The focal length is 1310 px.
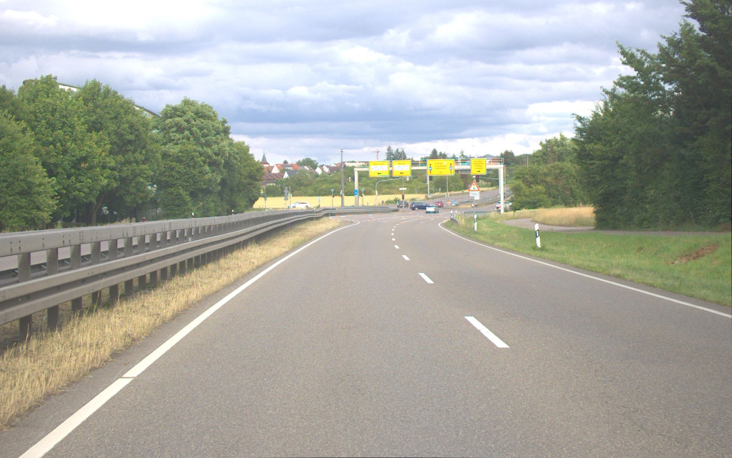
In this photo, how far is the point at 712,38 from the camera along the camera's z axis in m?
50.5

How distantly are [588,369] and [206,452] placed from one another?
5177 mm

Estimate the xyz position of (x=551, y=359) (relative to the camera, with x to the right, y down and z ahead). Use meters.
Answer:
(1.88, 1.33, 13.02)

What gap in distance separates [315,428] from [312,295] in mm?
12955

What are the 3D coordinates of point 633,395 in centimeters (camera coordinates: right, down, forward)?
(217, 137, 1054)

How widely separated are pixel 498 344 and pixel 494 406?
445 cm

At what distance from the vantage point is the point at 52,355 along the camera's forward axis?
12.0 metres

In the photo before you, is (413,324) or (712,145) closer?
(413,324)

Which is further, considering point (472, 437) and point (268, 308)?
point (268, 308)

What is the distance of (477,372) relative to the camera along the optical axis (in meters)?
11.9

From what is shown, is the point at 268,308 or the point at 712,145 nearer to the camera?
the point at 268,308

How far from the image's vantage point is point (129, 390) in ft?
35.1

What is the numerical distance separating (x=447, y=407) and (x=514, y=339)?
16.8 ft

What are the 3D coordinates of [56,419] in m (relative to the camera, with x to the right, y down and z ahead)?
(-2.18, 1.37, 9.29)

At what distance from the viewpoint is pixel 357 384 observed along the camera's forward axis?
11.1 m

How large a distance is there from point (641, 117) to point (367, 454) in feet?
181

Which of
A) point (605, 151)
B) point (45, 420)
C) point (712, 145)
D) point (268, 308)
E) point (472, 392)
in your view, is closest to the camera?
point (45, 420)

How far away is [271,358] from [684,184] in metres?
46.1

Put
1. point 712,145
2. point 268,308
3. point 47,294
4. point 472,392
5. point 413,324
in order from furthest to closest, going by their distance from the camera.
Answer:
point 712,145 → point 268,308 → point 413,324 → point 47,294 → point 472,392

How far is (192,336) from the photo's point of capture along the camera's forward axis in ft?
49.6

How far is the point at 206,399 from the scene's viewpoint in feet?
33.9

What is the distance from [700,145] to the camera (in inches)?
2081

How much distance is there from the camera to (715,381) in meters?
11.5
